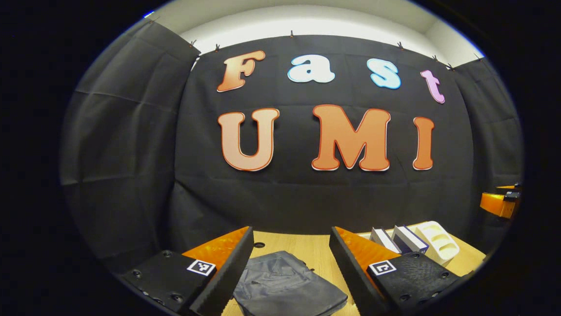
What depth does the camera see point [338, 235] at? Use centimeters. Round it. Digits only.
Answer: 12
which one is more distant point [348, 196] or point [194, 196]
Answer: point [194, 196]
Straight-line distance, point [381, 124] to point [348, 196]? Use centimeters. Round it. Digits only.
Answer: 44
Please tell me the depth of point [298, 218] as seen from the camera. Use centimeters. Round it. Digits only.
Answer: 74
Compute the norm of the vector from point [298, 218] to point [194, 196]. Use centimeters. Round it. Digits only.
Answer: 63
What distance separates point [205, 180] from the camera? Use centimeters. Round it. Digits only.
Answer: 81
